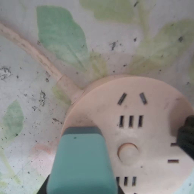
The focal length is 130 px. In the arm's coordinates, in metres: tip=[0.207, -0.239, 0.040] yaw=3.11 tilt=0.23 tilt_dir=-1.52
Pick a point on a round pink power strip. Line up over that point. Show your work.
Round pink power strip: pixel (149, 109)
Where the gripper would land: (80, 156)
Offset right in the picture ≈ 0.045 m
Offset up in the picture ≈ 0.050 m
Picture right, in the arm's axes = (cos(yaw), sin(yaw)) = (cos(3.11), sin(3.11)) = (-1.000, 0.032)
Picture up, in the arm's axes = (-sin(yaw), cos(yaw)) = (-0.032, -1.000)
Move = offset right × picture right + offset up × picture up = 0.045 × (-1.000, 0.032) + 0.050 × (-0.032, -1.000) = (-0.047, -0.049) m
Goal = tip + move = (0.207, -0.239) + (-0.047, -0.049) = (0.160, -0.288) m
Length of the move = √((-0.047)² + (-0.049)²) = 0.068 m
Lined up already (within 0.02 m)? 0.068 ≥ 0.02, so no
